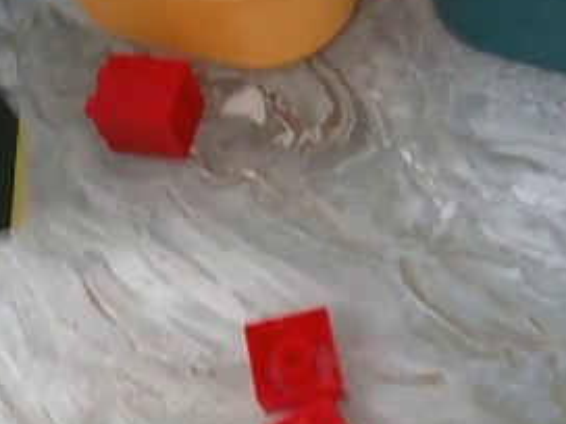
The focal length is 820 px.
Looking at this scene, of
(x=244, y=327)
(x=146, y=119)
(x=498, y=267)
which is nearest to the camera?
(x=244, y=327)

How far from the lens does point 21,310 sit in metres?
0.348

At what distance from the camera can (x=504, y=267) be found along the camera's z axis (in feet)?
1.055

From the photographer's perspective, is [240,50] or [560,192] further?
[240,50]

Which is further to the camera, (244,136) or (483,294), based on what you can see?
(244,136)

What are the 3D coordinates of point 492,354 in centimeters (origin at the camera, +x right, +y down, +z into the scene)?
(7.7, 5.3, 30.6)

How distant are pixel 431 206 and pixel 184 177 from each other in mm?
108

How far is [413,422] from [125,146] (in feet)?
0.579

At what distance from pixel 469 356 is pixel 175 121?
0.506 feet

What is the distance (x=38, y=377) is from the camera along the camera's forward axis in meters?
0.331

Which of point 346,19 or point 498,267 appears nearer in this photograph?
point 498,267

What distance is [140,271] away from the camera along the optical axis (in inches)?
13.65

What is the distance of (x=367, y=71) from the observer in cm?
37.6

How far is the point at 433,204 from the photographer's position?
339mm

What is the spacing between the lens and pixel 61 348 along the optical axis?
33.5cm

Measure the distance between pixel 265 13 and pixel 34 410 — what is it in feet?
0.613

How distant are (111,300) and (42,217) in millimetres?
59

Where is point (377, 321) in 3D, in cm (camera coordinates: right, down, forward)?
(3.6, 4.3, 31.9)

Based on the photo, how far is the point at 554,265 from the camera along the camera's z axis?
1.046 feet

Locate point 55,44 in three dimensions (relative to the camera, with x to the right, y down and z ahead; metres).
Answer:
(-0.117, -0.086, 0.419)

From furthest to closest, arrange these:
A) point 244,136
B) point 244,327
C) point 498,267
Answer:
point 244,136, point 498,267, point 244,327

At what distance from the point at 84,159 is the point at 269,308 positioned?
12.1cm

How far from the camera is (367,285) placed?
1.072ft
